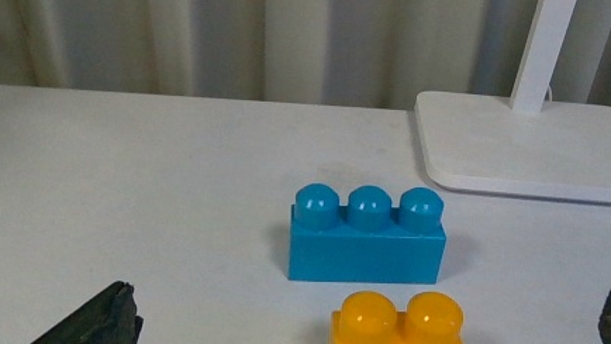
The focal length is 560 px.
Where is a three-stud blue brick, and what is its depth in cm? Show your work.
Location: (366, 236)
Endpoints: (291, 232), (445, 236)
Size in pixels = sqrt((445 - 291)^2 + (236 - 232)^2) = 154 px
True size ≈ 9.5 cm
Depth = focal length * true size / size in pixels = 560 * 9.5 / 154 = 34.5 cm
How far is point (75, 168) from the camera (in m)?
0.462
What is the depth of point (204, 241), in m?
0.391
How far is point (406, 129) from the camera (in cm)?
56.6
